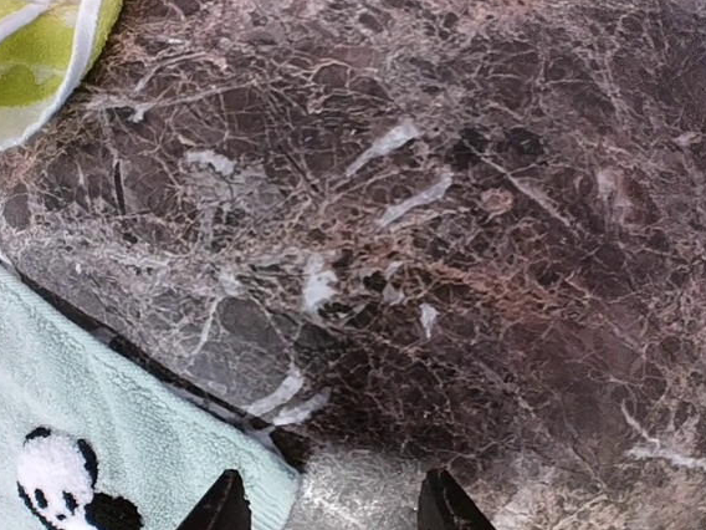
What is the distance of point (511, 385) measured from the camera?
111mm

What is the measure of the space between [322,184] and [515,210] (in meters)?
0.052

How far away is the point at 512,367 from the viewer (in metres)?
0.111

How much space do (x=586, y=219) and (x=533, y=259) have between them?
0.066 feet

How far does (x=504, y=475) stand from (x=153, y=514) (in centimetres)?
11.3

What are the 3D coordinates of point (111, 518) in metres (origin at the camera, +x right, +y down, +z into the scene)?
(-0.081, 0.086, 0.110)

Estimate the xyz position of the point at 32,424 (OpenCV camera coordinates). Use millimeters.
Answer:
(-121, 60, 122)

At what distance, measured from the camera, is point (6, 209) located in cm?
12.0

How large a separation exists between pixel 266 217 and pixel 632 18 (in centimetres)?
13.4

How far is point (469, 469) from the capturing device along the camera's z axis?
0.113 m

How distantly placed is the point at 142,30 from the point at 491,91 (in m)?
0.111

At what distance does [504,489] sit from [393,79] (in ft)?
0.408

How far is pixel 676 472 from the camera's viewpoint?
10.8 centimetres

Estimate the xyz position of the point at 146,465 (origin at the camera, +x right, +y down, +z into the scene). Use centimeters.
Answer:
(-6.5, 6.4, 11.4)

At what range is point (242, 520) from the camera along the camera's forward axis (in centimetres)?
8.8

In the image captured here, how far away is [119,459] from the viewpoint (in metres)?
0.115

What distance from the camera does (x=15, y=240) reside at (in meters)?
0.120

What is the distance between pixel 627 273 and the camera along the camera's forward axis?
10.7 cm
